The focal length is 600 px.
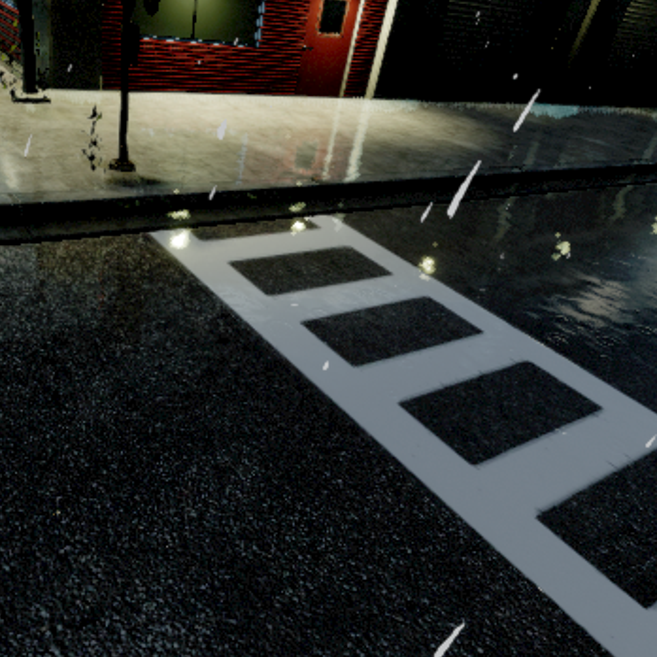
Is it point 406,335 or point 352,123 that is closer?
point 406,335

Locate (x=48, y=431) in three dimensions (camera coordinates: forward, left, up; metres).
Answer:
(3.93, 1.96, -0.72)

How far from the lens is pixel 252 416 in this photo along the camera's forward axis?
15.1 ft

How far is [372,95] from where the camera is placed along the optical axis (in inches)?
636

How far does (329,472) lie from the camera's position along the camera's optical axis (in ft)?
14.0

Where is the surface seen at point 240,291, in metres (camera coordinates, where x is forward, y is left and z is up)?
(6.38, 0.95, 0.36)

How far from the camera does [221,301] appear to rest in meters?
6.11

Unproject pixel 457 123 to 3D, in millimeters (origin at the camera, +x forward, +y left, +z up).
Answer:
(15486, -2882, 4673)

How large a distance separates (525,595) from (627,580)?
80cm

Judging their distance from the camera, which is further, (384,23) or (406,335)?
(384,23)

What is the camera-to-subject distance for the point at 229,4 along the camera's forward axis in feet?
42.4

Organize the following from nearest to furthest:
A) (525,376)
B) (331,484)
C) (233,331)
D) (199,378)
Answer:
(331,484) → (199,378) → (233,331) → (525,376)

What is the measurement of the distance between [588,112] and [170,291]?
1895 cm

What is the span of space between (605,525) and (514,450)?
842mm

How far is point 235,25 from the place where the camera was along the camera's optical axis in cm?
1320

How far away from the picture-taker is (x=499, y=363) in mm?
6250

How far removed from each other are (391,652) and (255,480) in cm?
140

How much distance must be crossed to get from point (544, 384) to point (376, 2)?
39.5 feet

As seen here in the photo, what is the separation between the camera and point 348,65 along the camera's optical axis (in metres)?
15.5

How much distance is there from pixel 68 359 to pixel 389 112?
12160mm

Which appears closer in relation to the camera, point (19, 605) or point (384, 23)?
point (19, 605)

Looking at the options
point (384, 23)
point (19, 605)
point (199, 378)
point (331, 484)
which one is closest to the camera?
point (19, 605)

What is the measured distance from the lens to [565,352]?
678 cm
